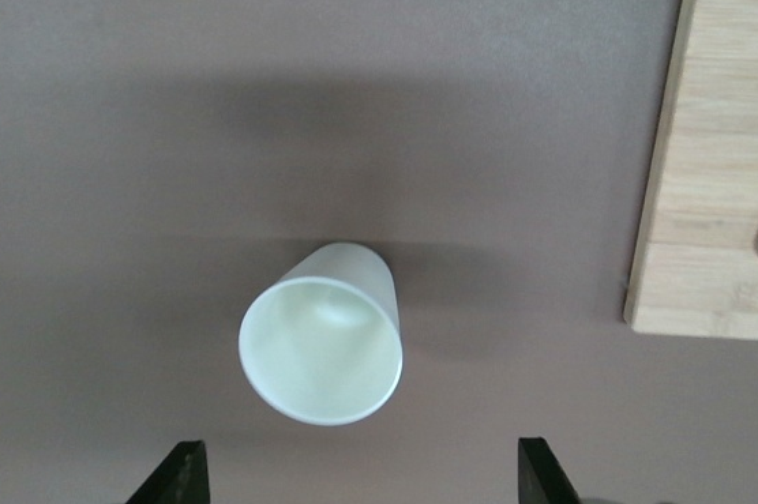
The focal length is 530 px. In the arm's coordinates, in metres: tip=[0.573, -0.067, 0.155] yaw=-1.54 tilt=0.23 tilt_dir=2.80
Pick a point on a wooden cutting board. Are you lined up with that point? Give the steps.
Wooden cutting board: at (746, 96)
Spot straight below the gripper: (389, 313)
Offset right in the picture ≈ 0.171 m
Offset up in the picture ≈ 0.100 m
Picture right, in the arm's axes = (cos(yaw), sin(yaw)) = (cos(-1.54), sin(-1.54)) = (0.031, -1.000)
Picture up, in the arm's axes = (-sin(yaw), cos(yaw)) = (1.000, 0.031)
Move = offset right × picture right + offset up × picture up = 0.171 × (0.031, -1.000) + 0.100 × (1.000, 0.031) = (0.105, -0.168) m
Target = tip + move = (0.573, -0.067) + (0.105, -0.168) = (0.678, -0.235) m
Distance to move = √(0.105² + (-0.168)²) = 0.198 m
Lined up (within 0.02 m)? 0.198 ≥ 0.02, so no
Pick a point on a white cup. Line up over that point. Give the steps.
White cup: at (319, 335)
Spot straight below the gripper: (389, 313)
Offset right in the picture ≈ -0.043 m
Offset up in the picture ≈ -0.031 m
Picture right, in the arm's axes = (cos(yaw), sin(yaw)) = (cos(-1.54), sin(-1.54)) = (0.031, -1.000)
Picture up, in the arm's axes = (-sin(yaw), cos(yaw)) = (1.000, 0.031)
Move = offset right × picture right + offset up × picture up = -0.043 × (0.031, -1.000) + (-0.031) × (1.000, 0.031) = (-0.032, 0.042) m
Target = tip + move = (0.573, -0.067) + (-0.032, 0.042) = (0.541, -0.025) m
Distance to move = √((-0.032)² + 0.042²) = 0.053 m
Lined up already (within 0.02 m)? 0.053 ≥ 0.02, so no
